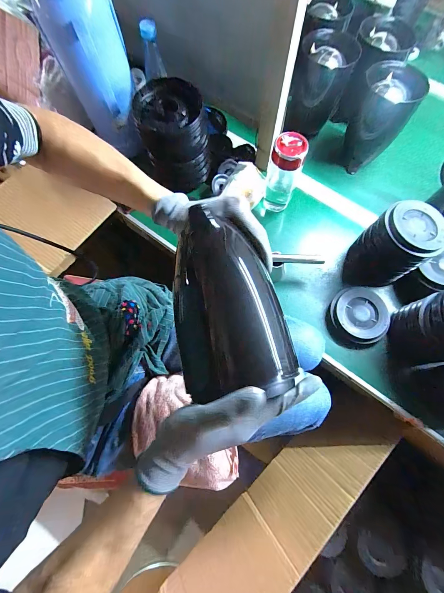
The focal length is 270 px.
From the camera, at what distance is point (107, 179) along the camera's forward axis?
0.335m

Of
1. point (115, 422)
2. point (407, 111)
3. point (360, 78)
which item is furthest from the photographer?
point (360, 78)

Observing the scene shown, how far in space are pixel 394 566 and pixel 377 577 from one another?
0.046 m

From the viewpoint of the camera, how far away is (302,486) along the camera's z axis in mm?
581

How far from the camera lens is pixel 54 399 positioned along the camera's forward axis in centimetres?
26.8

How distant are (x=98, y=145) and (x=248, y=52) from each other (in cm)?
53.4

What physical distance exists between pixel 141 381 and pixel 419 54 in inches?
52.02

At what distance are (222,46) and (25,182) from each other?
591mm

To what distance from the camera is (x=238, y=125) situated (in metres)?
0.728

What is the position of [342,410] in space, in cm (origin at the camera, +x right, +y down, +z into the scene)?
(29.5, 27.9, 63.8)

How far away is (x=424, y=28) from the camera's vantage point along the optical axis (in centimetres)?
94.8

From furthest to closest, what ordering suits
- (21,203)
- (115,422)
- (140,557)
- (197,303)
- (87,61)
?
(140,557), (21,203), (87,61), (115,422), (197,303)

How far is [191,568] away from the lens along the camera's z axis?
1.864ft

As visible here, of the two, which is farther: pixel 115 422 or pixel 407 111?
pixel 407 111

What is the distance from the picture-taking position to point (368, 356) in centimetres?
56.4

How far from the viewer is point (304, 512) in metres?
0.542

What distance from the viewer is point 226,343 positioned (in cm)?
37.4

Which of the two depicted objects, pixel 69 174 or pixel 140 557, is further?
pixel 140 557

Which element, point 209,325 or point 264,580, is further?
point 264,580

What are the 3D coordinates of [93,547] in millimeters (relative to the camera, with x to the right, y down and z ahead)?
(-117, 230, 244)

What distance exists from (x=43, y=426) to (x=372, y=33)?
1.019m

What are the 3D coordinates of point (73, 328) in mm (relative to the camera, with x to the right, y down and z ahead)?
(-180, 39, 331)

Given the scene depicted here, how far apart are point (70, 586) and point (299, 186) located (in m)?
0.776
